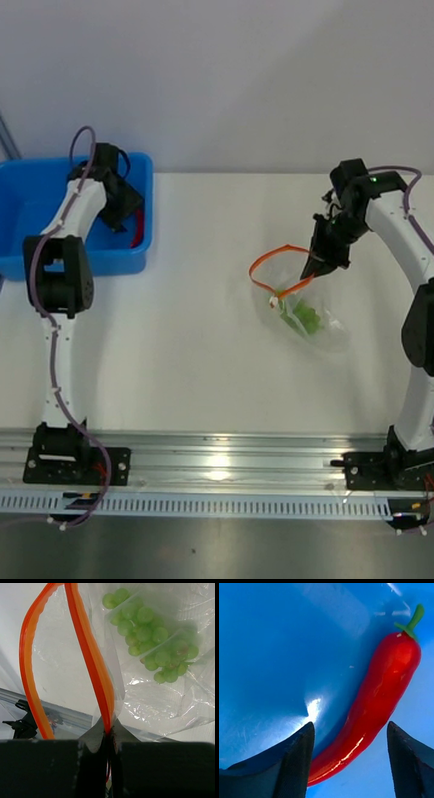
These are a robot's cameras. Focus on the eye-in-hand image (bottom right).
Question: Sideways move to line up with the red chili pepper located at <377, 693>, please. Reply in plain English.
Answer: 0.020 meters right, approximately.

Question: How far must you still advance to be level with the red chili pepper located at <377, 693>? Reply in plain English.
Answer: That'd be 0.014 meters.

